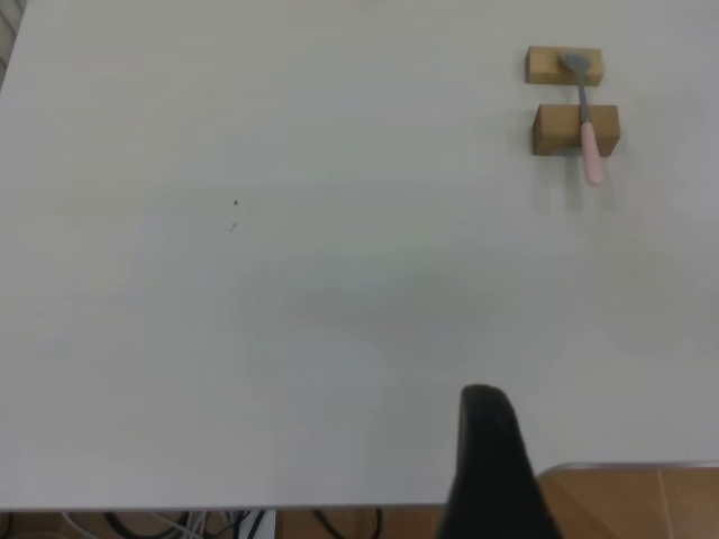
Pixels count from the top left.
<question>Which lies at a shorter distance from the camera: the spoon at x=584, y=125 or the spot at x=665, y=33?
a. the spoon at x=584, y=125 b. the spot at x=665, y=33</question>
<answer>a. the spoon at x=584, y=125</answer>
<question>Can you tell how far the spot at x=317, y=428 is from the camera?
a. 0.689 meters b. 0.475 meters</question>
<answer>b. 0.475 meters</answer>
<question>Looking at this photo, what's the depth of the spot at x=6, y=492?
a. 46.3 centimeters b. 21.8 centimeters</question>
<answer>a. 46.3 centimeters</answer>
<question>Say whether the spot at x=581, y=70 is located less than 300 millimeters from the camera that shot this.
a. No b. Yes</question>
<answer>a. No</answer>
